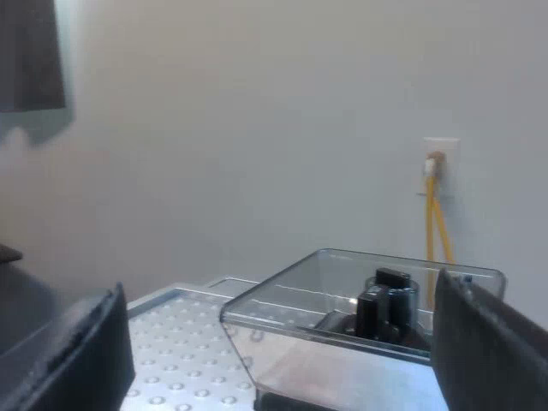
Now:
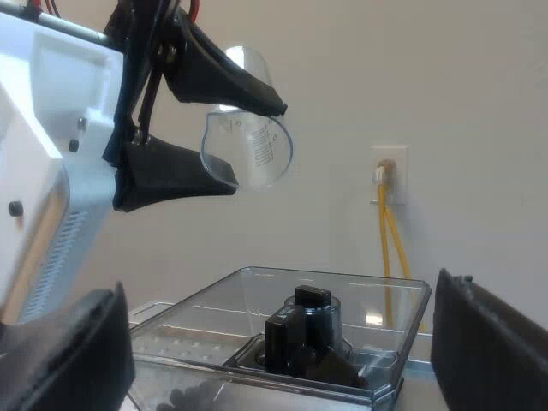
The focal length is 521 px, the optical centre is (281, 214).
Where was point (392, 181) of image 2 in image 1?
[441, 173]
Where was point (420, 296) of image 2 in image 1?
[496, 285]
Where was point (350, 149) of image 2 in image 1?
[400, 140]
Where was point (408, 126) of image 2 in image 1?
[461, 118]
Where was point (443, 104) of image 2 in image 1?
[497, 98]
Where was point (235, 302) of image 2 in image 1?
[313, 281]
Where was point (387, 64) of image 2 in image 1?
[442, 56]
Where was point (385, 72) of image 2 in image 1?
[440, 63]
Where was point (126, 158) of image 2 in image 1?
moved
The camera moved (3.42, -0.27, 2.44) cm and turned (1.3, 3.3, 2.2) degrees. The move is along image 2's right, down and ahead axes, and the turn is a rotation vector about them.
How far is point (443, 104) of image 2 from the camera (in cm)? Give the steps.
Same point in image 1: (497, 98)
Lens distortion: small
With the camera's turn undone = (497, 98) rotated by (-1.3, -3.3, -2.2) degrees = (457, 105)
Disparity in x = 457 − 443 = 14 px
Pixels from centre = 457 − 281 = 176 px
Depth = (focal length × move right − pixels from centre × move ahead) ÷ disparity = (521 × 3.42 − 176 × 2.44) ÷ 14 = (1781.82 − 429.44) ÷ 14 = 1352.38 ÷ 14 = 96.6 cm
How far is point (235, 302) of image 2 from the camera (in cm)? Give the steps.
Same point in image 1: (313, 281)
Lens distortion: small
With the camera's turn undone = (313, 281) rotated by (-1.3, -3.3, -2.2) degrees = (286, 292)
Disparity in x = 286 − 235 = 51 px
Pixels from centre = 286 − 281 = 5 px
Depth = (focal length × move right − pixels from centre × move ahead) ÷ disparity = (521 × 3.42 − 5 × 2.44) ÷ 51 = (1781.82 − 12.2) ÷ 51 = 1769.62 ÷ 51 = 34.7 cm
